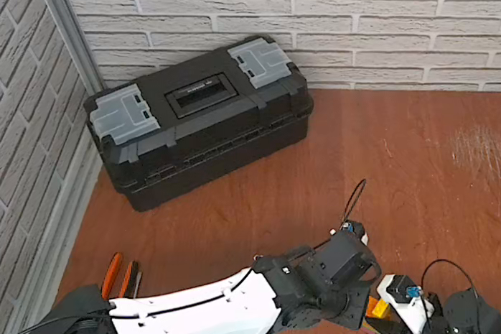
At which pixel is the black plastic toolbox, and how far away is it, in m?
(167, 144), 0.926 m
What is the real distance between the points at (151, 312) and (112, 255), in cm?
52.4
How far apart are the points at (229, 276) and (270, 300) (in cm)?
5.2
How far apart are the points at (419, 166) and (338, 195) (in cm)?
19.3
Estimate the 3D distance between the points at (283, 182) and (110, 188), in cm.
33.2
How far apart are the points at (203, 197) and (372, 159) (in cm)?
36.3
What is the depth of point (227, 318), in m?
0.52
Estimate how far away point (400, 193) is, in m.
1.06
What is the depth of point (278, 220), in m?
1.03
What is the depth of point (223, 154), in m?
1.00
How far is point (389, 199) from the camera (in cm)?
105.1
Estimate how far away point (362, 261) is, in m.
0.65
